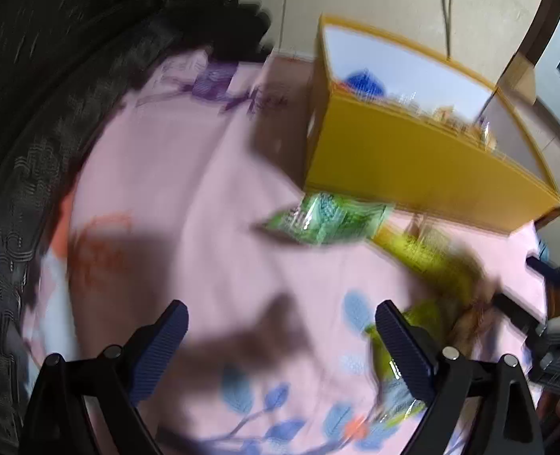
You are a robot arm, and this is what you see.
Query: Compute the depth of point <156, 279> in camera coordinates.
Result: Looks like 7.5 in.
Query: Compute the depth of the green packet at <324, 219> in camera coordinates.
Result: Looks like 7.3 in.
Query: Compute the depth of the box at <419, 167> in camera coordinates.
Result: Looks like 6.7 in.
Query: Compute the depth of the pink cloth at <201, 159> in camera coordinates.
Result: Looks like 9.8 in.
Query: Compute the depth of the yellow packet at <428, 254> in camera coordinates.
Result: Looks like 7.7 in.
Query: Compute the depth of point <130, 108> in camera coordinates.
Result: Looks like 11.1 in.
